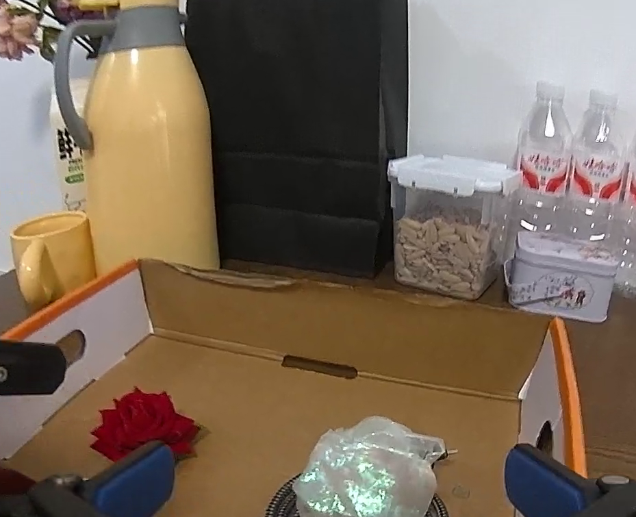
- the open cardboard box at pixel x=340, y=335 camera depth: 36.1 cm
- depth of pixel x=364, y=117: 49.6 cm
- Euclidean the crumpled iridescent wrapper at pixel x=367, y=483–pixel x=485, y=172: 37.3 cm
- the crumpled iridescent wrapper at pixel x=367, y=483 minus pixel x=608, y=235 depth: -29.8 cm
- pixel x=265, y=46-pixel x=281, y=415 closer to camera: pixel x=281, y=415
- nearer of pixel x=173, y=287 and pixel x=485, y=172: pixel x=173, y=287
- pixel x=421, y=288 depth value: 51.6 cm
